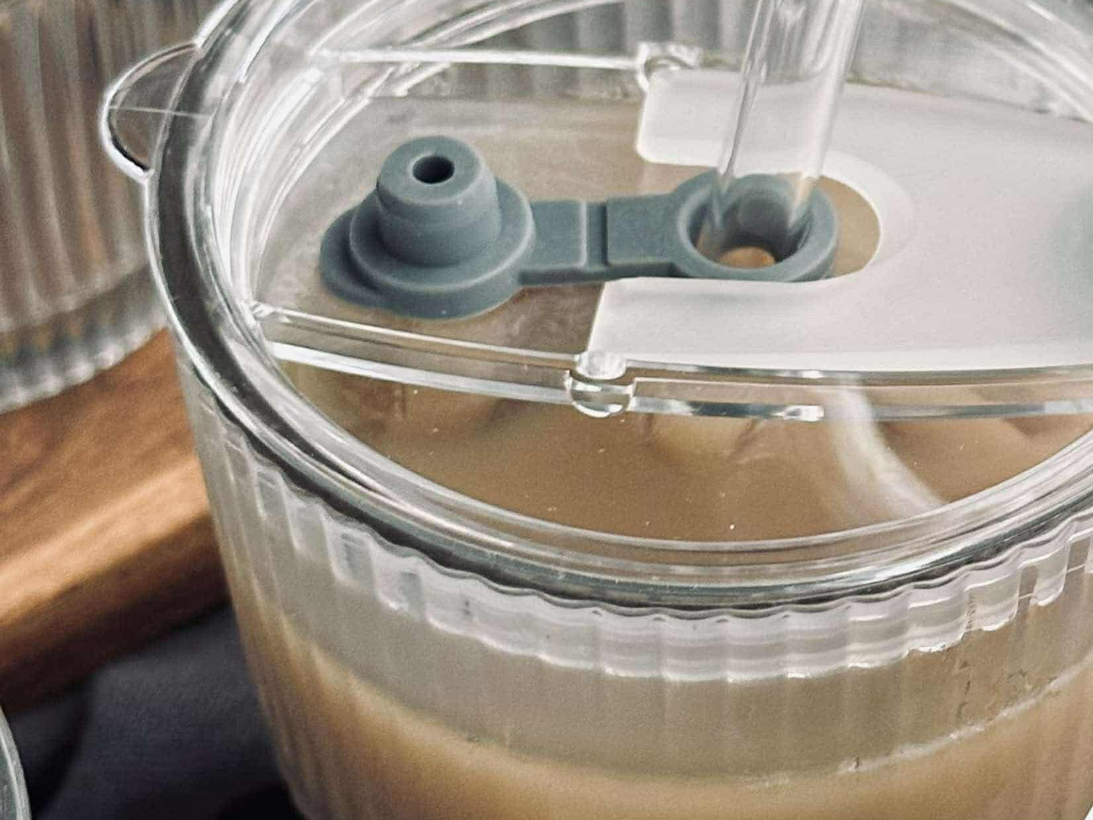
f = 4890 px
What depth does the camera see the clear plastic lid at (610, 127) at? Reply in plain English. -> The clear plastic lid at (610, 127) appears at a camera distance of 42.3 centimetres.
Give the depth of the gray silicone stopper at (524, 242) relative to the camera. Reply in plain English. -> From the lens, the gray silicone stopper at (524, 242) is about 40.1 centimetres away.
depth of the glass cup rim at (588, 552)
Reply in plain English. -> The z-distance from the camera to the glass cup rim at (588, 552) is 38.1 centimetres.
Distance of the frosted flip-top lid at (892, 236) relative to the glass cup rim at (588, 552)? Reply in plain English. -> The segment joining the glass cup rim at (588, 552) and the frosted flip-top lid at (892, 236) has a length of 4.2 centimetres.
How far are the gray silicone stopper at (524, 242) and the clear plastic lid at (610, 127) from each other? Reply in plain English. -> The distance from the gray silicone stopper at (524, 242) to the clear plastic lid at (610, 127) is 2.5 centimetres.
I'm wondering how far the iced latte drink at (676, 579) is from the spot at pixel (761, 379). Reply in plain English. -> The segment joining the spot at pixel (761, 379) and the iced latte drink at (676, 579) has a length of 2.6 centimetres.
